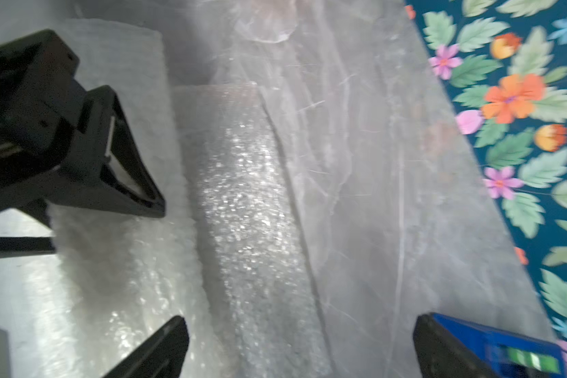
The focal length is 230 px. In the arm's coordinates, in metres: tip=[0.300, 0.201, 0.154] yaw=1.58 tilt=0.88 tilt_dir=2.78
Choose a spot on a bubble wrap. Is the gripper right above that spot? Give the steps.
Bubble wrap: at (257, 281)
Going straight down, the gripper lands at: (234, 302)
Error right in the image ~ 0.021 m
Error up in the image ~ 0.018 m
Image right, in the arm's axes = (cos(yaw), sin(yaw)) = (cos(1.58), sin(1.58)) = (-0.009, 1.000)
Image up, in the arm's axes = (-sin(yaw), cos(yaw)) = (-1.000, -0.009)
Move = error right * image right + error up * image up = 0.021 * (-0.009, 1.000) + 0.018 * (-1.000, -0.009) = (-0.018, 0.021) m
Target = tip + move = (0.300, 0.201) + (-0.018, 0.021) = (0.282, 0.222) m
Distance to move = sqrt((-0.018)**2 + 0.021**2) = 0.028 m
Lined up (within 0.02 m)? 0.028 >= 0.02, so no
